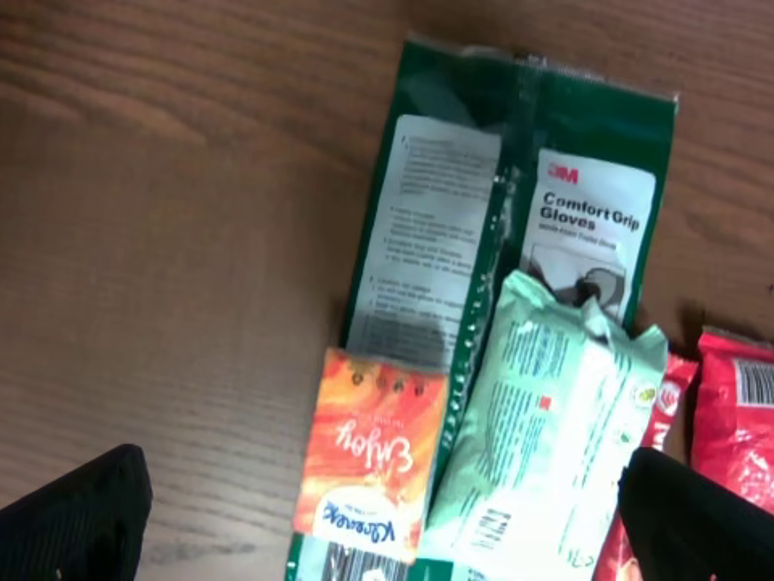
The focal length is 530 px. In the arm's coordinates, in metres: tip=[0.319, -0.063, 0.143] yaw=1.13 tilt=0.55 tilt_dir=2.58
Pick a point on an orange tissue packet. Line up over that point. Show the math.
Orange tissue packet: at (379, 413)
Where the gripper would land: (357, 404)
Offset right in the picture ≈ 0.009 m
Offset up in the picture ≈ -0.003 m
Picture right, in the arm's axes = (cos(yaw), sin(yaw)) = (cos(1.13), sin(1.13)) = (0.427, 0.904)
Picture up, in the arm's axes = (-sin(yaw), cos(yaw)) = (-0.904, 0.427)
Move = offset right * picture right + offset up * picture up = 0.009 * (0.427, 0.904) + (-0.003) * (-0.904, 0.427) = (0.007, 0.007) m
New position = tip + move = (0.319, -0.063) + (0.007, 0.007) = (0.326, -0.056) m
Length of the move = sqrt(0.007^2 + 0.007^2) = 0.010 m
Lined up to begin with (within 0.02 m)? 0.010 < 0.02, so yes
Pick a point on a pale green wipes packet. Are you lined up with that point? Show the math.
Pale green wipes packet: at (568, 378)
Where the gripper would land: (357, 404)
Offset right in the picture ≈ 0.085 m
Offset up in the picture ≈ 0.010 m
Picture right, in the arm's axes = (cos(yaw), sin(yaw)) = (cos(1.13), sin(1.13)) = (0.427, 0.904)
Picture up, in the arm's axes = (-sin(yaw), cos(yaw)) = (-0.904, 0.427)
Move = offset right * picture right + offset up * picture up = 0.085 * (0.427, 0.904) + 0.010 * (-0.904, 0.427) = (0.027, 0.081) m
New position = tip + move = (0.319, -0.063) + (0.027, 0.081) = (0.346, 0.018) m
Length of the move = sqrt(0.027^2 + 0.081^2) = 0.085 m
Lined up (within 0.02 m)? 0.085 >= 0.02, so no
